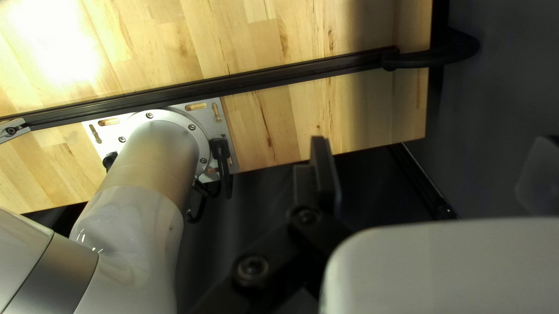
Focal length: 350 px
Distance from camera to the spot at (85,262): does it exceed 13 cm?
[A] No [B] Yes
[B] Yes
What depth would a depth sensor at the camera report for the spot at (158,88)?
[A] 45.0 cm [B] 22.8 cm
[A] 45.0 cm
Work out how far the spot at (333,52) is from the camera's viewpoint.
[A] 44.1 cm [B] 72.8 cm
[A] 44.1 cm
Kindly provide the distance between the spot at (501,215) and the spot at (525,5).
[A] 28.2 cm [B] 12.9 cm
[A] 28.2 cm
